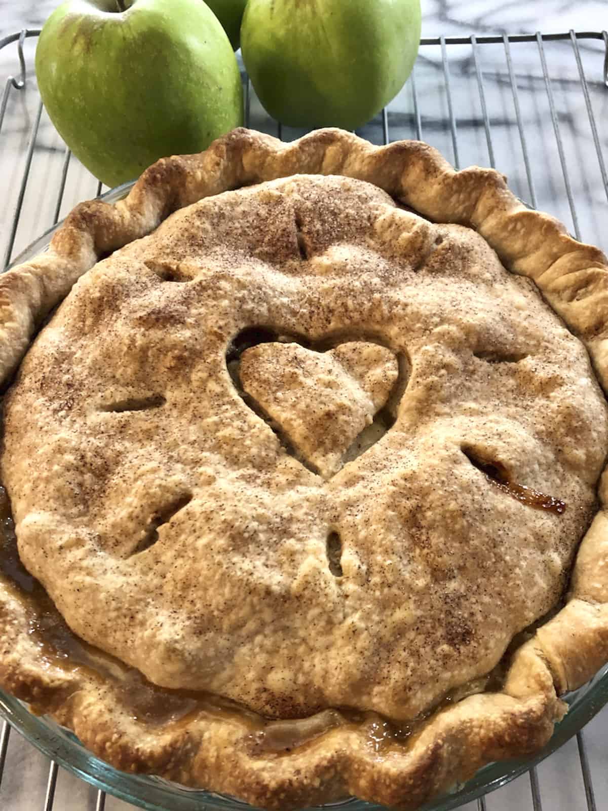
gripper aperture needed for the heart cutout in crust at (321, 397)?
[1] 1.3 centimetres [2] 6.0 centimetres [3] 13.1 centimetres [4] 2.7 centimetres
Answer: 2
